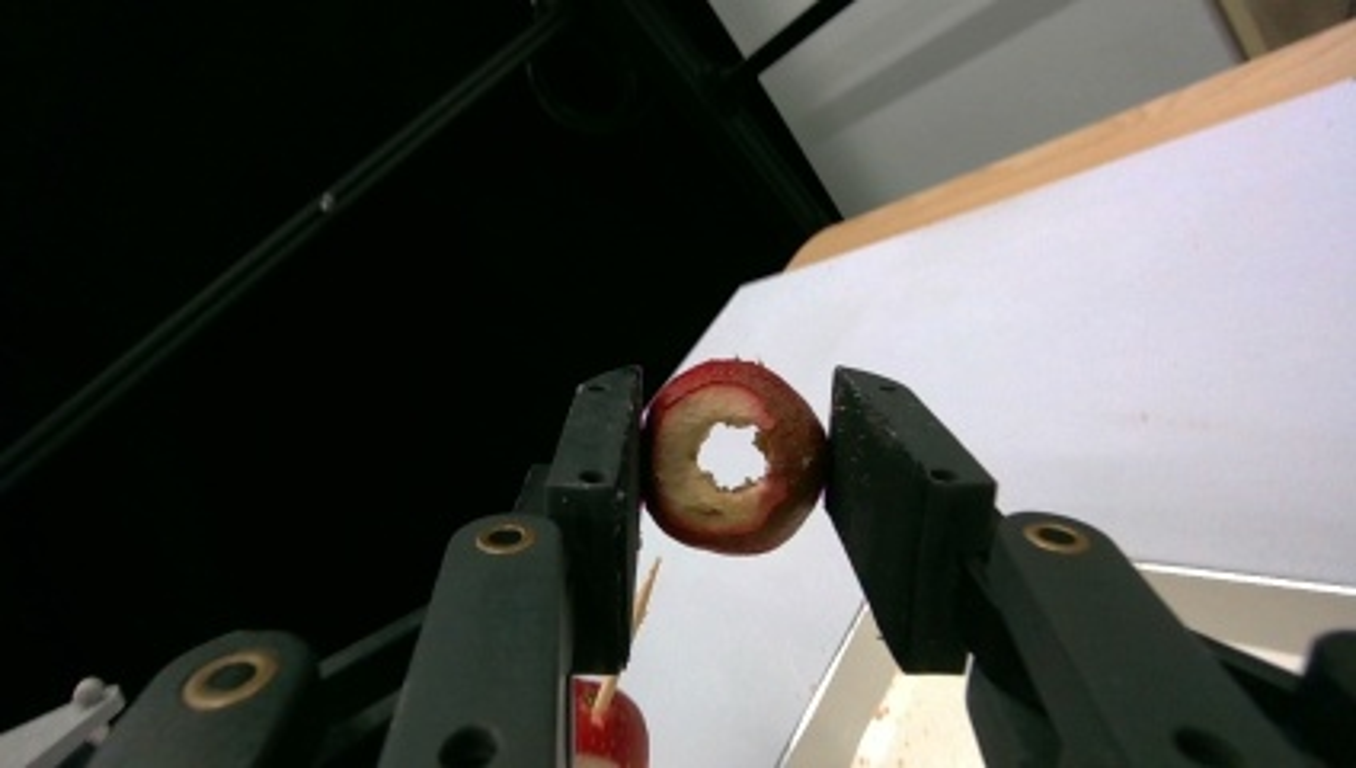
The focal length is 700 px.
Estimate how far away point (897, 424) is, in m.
0.083
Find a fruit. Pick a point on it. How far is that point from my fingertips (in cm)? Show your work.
Where the fingertips would meet: pixel (731, 423), depth: about 11.2 cm
Fruit: pixel (737, 520), depth: about 8.5 cm
Ahead = object depth - fingertip depth = 8.5 - 11.2 = -2.7 cm
Right of the fingertips: about -0.1 cm
Down from the fingertips: about 1.0 cm
Straight-line distance = sqrt(ahead^2 + right^2 + down^2) = sqrt((-2.7)^2 + (-0.1)^2 + 1.0^2) = 2.9 cm
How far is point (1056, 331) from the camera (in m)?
0.282
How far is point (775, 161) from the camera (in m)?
1.441
